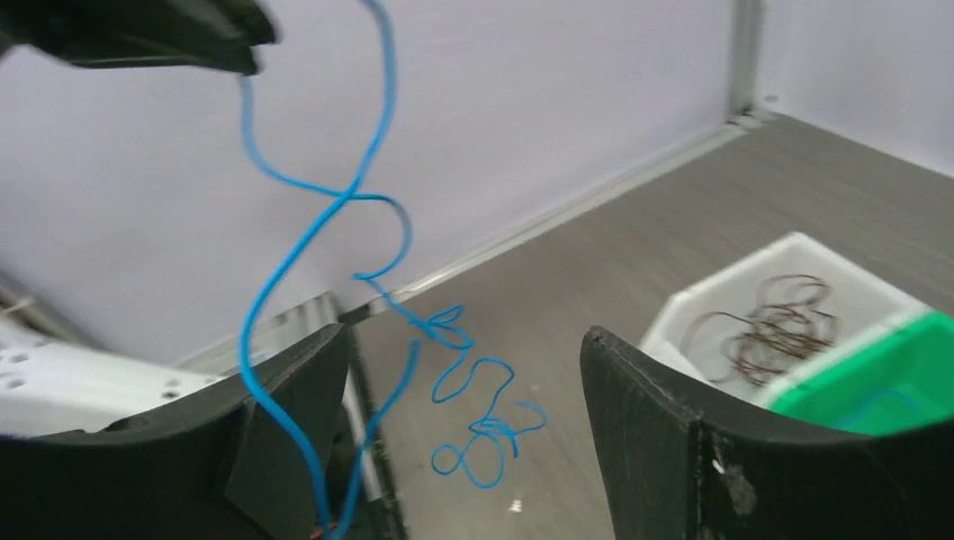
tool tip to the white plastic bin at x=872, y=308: 42 centimeters
